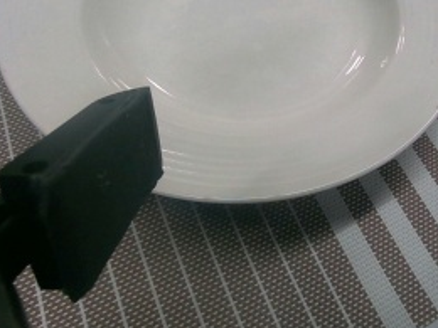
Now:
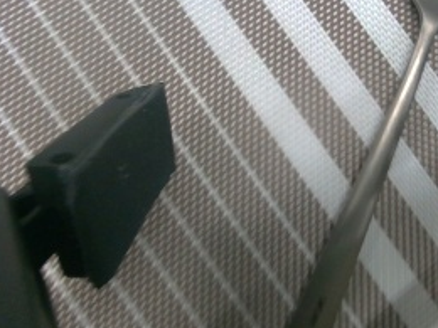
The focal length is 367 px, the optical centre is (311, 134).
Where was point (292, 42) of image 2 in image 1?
out of view
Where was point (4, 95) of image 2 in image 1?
out of view
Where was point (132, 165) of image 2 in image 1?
on the gripper
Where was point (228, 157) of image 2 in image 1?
out of view
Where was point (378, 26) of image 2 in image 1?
out of view
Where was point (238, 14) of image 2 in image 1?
out of view
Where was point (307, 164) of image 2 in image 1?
out of view
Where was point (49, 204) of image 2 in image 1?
on the gripper
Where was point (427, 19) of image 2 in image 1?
out of view
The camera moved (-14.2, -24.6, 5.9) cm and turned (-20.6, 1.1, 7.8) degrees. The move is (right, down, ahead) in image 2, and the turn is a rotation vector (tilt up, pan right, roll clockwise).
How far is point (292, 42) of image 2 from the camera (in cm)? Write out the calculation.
Match in image 1: out of view, so can't triangulate
Depth by eye ≈ 11.4 cm
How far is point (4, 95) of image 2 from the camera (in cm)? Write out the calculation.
Match in image 1: out of view, so can't triangulate
Depth by eye ≈ 10.4 cm
